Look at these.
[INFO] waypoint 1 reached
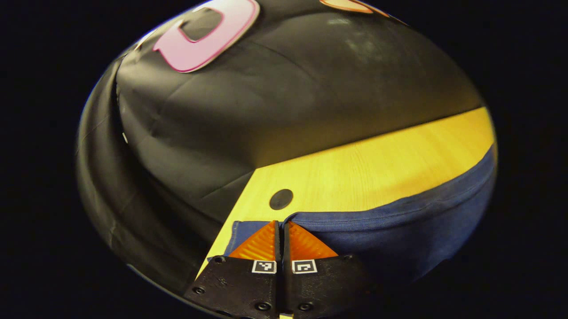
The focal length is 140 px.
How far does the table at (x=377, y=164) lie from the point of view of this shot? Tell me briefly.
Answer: Maybe 8.5 inches.
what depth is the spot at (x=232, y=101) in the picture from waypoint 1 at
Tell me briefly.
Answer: Estimated at 10.6 inches.
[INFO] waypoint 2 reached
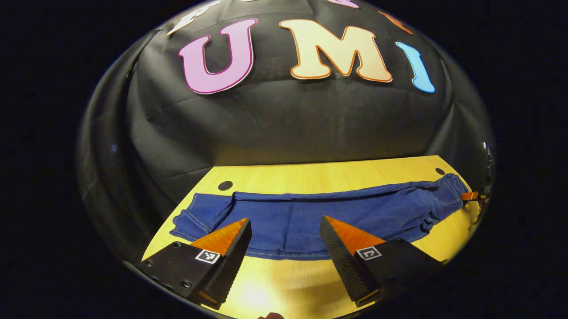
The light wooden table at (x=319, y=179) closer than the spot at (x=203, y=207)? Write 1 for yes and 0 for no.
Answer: 0
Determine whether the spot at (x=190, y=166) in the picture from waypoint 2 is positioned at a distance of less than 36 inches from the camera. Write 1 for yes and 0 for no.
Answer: 1
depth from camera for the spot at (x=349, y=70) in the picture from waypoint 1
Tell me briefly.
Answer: 7.0 inches or so.
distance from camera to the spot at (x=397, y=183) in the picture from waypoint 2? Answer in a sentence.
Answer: That's 13.8 inches.
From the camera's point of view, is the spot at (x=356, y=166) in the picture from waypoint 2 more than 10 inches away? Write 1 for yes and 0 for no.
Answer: 1
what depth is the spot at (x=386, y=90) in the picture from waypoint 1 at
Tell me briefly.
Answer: 7.2 inches.
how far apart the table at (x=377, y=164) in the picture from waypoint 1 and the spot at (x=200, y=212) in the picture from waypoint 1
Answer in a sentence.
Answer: My estimate is 26.7 inches.
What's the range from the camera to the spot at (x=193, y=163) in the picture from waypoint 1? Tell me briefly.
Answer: Around 16.3 inches.
